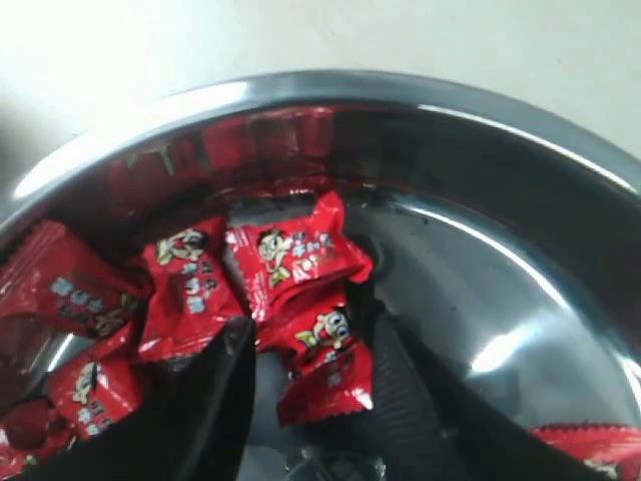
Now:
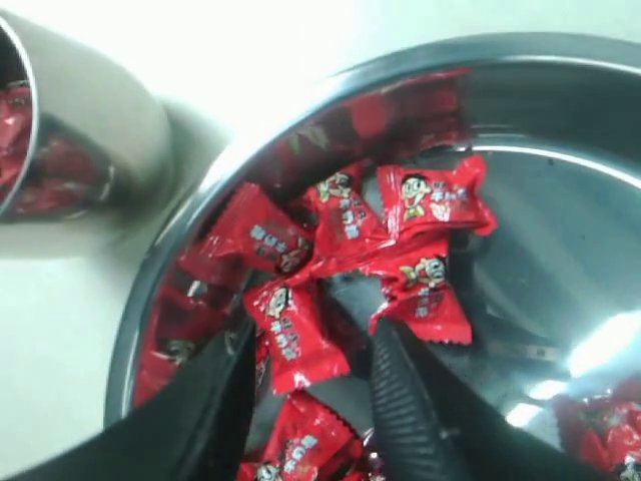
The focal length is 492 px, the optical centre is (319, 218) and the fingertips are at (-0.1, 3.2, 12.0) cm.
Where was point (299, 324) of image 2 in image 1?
[111, 404]
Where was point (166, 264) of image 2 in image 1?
out of view
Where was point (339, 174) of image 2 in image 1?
[190, 231]
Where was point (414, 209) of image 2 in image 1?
[277, 273]
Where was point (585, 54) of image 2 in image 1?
[466, 107]
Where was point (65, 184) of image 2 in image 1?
out of view
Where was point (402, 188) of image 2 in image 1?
[259, 250]
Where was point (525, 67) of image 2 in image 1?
[400, 115]
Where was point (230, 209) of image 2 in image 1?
[22, 255]
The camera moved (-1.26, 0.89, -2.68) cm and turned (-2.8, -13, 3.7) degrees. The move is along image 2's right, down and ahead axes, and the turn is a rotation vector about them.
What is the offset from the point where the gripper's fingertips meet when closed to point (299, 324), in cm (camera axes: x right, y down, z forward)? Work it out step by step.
Same point in image 1: (111, 404)
Lens distortion: small
With the camera's turn undone = (111, 404) rotated by (2.8, 13, -3.7) degrees = (246, 375)
Shift in x = 246 - 299 = -53 px
Pixels from centre = 246 - 319 = -73 px
Depth = (focal length * move right - pixels from centre * move ahead) / shift = (492 * (-1.26) - (-73) * (-2.68)) / (-53) = (-619.92 - 195.64) / (-53) = -815.56 / (-53) = 15.4 cm
Right of the camera = (x - centre x) * depth / focal length = (299 - 319) * 15.4 / 492 = -0.6 cm
Down from the camera = (y - centre y) * depth / focal length = (324 - 218) * 15.4 / 492 = 3.3 cm
From the fingertips = (right, down, depth) - fingertips = (-0.6, 3.3, 15.4) - (-0.1, 3.2, 12.0) = (-0.5, 0.1, 3.4) cm
Between the fingers? no
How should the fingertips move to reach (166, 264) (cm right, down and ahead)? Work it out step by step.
Same point in image 1: out of view, so can't triangulate
Depth ~ 15.1 cm
Right of the camera = (x - centre x) * depth / focal length = (166 - 319) * 15.1 / 492 = -4.7 cm
Down from the camera = (y - centre y) * depth / focal length = (264 - 218) * 15.1 / 492 = 1.4 cm
From the fingertips = (right, down, depth) - fingertips = (-4.7, 1.4, 15.1) - (-0.1, 3.2, 12.0) = (-4.6, -1.8, 3.1) cm
Between the fingers? no
